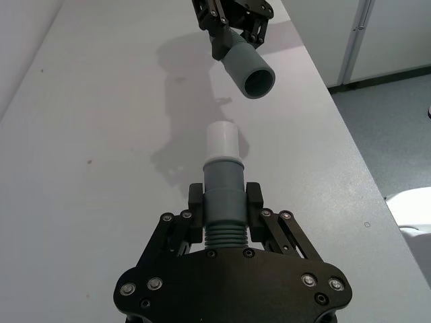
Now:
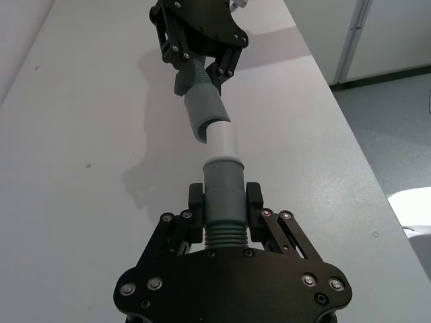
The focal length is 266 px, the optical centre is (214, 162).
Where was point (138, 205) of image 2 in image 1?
[141, 202]
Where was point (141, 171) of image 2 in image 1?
[144, 169]
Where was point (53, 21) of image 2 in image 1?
[59, 26]
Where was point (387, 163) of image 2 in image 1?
[393, 164]
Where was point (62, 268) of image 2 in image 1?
[67, 263]
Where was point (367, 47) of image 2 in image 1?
[370, 48]
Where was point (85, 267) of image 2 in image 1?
[89, 262]
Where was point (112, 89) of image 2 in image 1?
[116, 91]
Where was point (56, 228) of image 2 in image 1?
[61, 225]
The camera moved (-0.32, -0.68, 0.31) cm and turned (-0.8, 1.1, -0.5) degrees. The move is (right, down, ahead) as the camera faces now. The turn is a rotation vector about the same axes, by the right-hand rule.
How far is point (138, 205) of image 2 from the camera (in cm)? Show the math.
Same point in image 1: (141, 202)
Lens distortion: small
With the camera's turn undone = (141, 202) rotated by (0.8, -1.1, 0.5) degrees = (135, 198)
Shift in y = 198 - 205 = -7 px, too small to triangulate
Depth ≈ 26.2 cm
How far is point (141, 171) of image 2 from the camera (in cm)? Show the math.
Same point in image 1: (144, 169)
Lens distortion: small
With the camera's turn undone = (144, 169) rotated by (0.8, -1.1, 0.5) degrees = (138, 165)
Shift in y = 165 - 171 = -6 px, too small to triangulate
Depth ≈ 28.9 cm
